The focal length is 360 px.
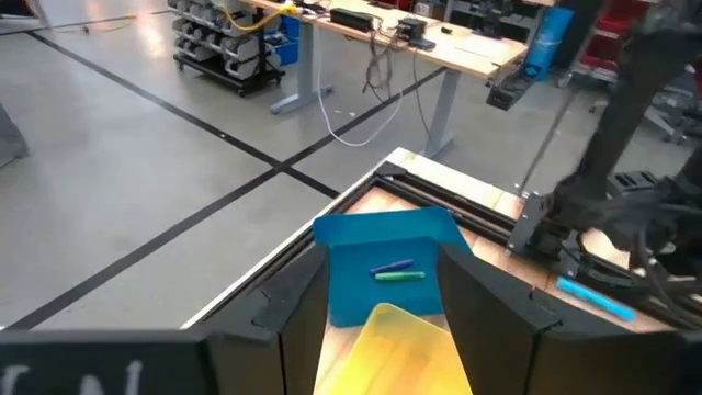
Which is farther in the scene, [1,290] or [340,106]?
[340,106]

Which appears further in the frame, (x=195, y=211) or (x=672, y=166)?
(x=672, y=166)

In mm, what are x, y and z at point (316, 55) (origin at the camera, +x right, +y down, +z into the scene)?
(-304, -1180, 2876)

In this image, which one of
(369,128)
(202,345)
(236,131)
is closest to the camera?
(202,345)

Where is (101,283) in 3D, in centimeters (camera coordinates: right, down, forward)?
(-110.4, 36.3, 153.6)

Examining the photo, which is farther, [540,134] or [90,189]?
[540,134]

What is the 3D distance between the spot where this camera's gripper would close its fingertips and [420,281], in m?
0.529

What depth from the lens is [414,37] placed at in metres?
1.942

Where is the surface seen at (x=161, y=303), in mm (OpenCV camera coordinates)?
(-812, 434, 1489)

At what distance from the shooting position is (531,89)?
3.796 m

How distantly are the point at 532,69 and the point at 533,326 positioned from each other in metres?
2.654

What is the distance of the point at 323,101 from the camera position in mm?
3116

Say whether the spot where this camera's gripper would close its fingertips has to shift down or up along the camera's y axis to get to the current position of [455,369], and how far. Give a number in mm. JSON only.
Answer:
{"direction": "down", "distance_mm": 219}

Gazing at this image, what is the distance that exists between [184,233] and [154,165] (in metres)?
0.683

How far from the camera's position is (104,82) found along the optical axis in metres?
2.967

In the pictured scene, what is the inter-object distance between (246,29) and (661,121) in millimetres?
3738

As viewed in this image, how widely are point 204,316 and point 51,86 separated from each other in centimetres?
339.2

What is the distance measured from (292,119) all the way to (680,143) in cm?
345.2

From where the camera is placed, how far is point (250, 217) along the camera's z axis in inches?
76.06

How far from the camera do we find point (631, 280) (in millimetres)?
606

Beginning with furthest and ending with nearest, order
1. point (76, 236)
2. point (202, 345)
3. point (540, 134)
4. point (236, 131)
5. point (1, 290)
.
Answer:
1. point (540, 134)
2. point (236, 131)
3. point (76, 236)
4. point (1, 290)
5. point (202, 345)

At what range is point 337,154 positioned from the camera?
2.510 meters

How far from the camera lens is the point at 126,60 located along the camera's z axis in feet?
10.928

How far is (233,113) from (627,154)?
325.0cm

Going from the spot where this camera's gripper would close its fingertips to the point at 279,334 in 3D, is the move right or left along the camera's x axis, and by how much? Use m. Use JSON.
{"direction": "left", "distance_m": 0.022}

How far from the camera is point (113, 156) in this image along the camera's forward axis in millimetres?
2234

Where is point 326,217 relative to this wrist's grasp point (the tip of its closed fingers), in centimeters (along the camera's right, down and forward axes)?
(-5.8, 1.1, 51.1)
